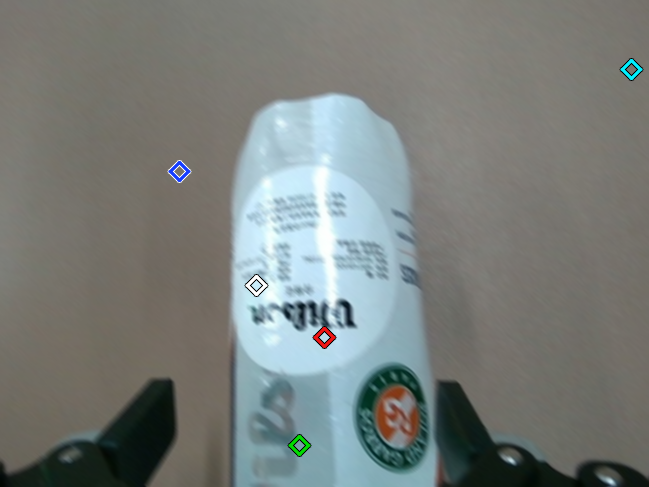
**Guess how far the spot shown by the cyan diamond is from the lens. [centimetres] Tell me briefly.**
Depth: 21.9 cm.

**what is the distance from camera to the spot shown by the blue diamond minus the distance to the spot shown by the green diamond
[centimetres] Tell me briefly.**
I'd say 12.2 cm.

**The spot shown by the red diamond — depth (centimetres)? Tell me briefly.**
Somewhere near 13.3 cm.

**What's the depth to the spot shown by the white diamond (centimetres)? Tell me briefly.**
Depth: 14.4 cm.

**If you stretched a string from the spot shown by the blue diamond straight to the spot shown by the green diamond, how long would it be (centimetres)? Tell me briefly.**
Looks like 17.3 cm.

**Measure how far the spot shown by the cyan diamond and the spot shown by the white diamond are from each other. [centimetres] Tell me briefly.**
It comes to 21.8 cm.

